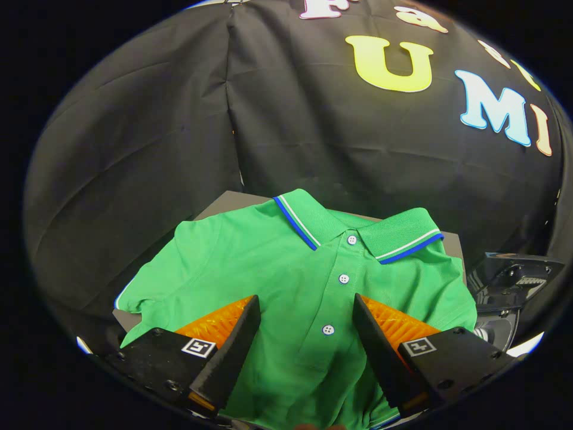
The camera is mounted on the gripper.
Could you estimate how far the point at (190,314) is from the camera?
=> 0.135 m
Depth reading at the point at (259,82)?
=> 0.554 m
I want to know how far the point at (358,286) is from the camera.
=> 0.142 m
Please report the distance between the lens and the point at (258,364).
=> 0.095 m
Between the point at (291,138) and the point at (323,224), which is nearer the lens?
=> The point at (323,224)
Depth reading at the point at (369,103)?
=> 0.523 m
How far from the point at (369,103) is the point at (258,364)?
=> 0.766 m
